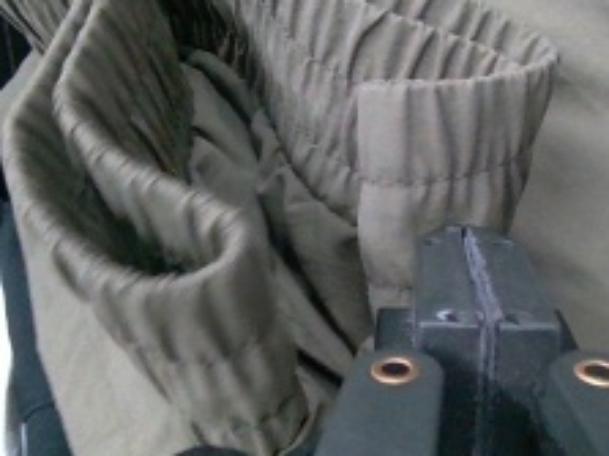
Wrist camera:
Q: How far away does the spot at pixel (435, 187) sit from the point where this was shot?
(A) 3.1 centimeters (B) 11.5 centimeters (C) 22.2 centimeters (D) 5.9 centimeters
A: B
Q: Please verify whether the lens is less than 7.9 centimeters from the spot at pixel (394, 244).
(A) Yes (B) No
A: B
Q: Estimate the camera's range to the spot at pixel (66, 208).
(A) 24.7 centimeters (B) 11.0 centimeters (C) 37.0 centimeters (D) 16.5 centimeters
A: B
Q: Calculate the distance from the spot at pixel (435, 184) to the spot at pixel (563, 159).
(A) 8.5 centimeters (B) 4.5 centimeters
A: B
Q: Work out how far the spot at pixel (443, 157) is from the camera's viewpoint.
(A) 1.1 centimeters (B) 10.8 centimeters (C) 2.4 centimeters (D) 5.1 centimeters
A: B
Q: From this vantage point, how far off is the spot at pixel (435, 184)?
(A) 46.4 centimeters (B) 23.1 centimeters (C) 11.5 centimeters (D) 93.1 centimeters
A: C
